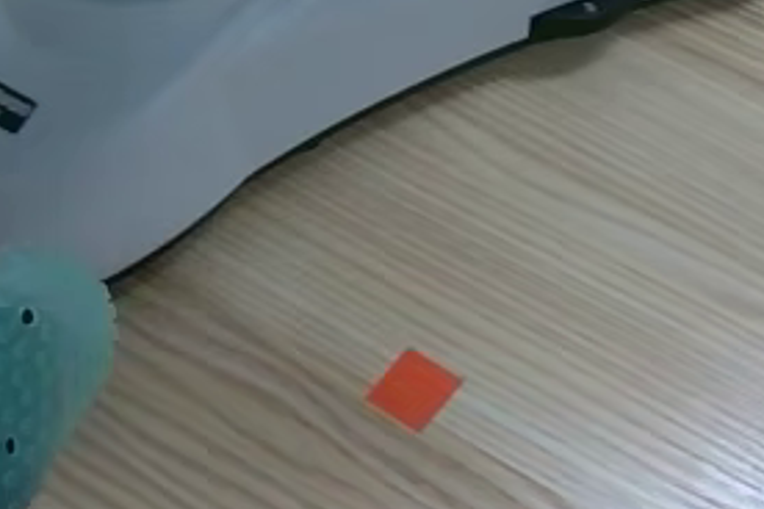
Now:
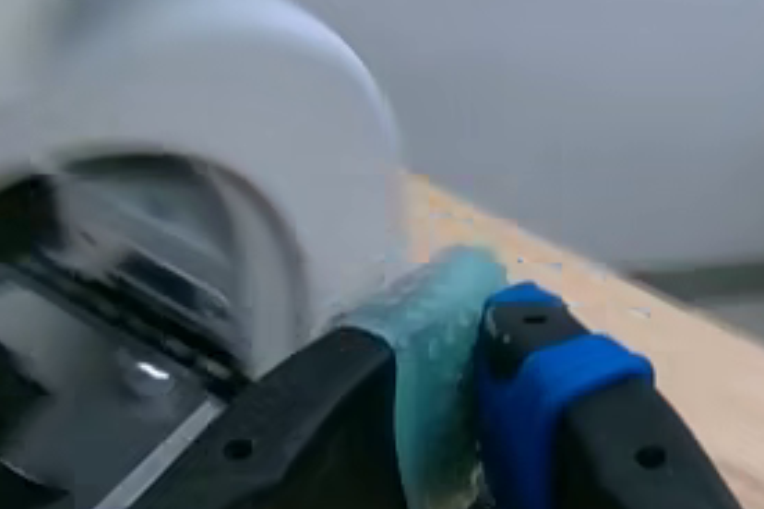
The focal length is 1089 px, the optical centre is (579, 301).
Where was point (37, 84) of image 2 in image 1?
out of view
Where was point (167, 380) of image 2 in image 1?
out of view
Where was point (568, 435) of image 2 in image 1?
on the gripper
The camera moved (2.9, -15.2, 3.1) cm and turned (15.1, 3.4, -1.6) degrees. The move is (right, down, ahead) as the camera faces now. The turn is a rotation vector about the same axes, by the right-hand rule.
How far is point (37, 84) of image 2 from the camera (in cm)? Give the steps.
Match in image 1: out of view, so can't triangulate
Depth by eye ≈ 15.3 cm
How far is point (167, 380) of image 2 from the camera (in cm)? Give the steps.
Match in image 1: out of view, so can't triangulate
Depth by eye ≈ 22.4 cm
